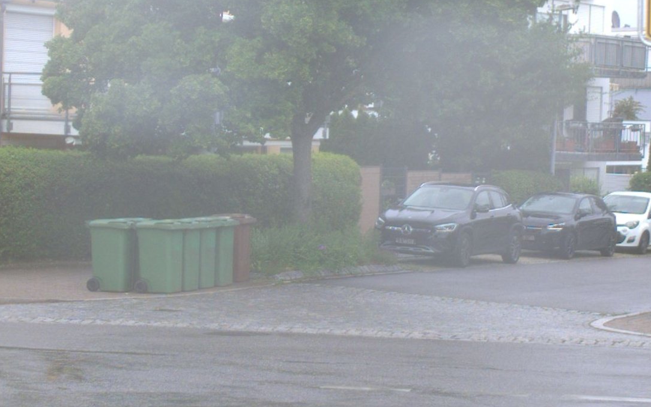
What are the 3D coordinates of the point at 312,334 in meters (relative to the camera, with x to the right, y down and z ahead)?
(-0.15, 1.55, 24.48)

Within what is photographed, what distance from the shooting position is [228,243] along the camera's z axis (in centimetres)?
3129

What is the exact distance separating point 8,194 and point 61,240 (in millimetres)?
1271

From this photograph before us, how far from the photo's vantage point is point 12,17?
42577 millimetres

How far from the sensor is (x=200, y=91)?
31728 mm

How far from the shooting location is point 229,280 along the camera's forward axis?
3143cm

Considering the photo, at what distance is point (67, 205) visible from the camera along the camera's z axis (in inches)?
1381

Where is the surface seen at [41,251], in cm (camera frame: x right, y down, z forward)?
(-487, 83, 3510)

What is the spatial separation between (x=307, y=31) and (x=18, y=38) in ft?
40.9

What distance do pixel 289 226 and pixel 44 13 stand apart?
298 inches

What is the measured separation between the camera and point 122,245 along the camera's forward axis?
30363mm

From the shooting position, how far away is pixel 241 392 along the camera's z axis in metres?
17.2

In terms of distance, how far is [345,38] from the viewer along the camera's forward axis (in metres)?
32.1

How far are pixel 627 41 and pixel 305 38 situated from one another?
2113cm

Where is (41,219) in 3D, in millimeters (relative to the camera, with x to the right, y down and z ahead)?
(-4822, 269, 34849)

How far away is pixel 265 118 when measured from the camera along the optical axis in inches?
1270
